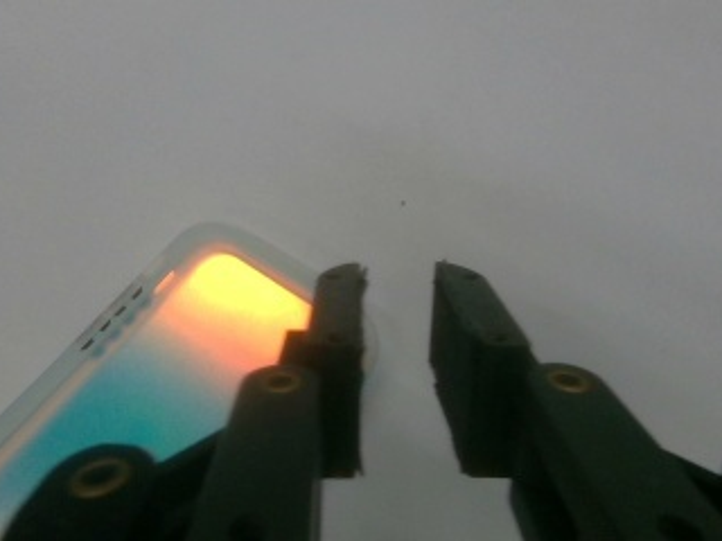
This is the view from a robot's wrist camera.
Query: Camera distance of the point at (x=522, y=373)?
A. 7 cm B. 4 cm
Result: A
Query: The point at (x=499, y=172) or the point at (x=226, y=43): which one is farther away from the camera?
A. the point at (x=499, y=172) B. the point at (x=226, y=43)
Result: B
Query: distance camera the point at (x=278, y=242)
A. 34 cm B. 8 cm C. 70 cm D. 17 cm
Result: D
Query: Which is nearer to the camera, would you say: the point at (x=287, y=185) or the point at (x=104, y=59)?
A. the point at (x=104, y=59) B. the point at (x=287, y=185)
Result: B
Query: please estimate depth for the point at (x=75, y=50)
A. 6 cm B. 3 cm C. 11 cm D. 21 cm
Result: D
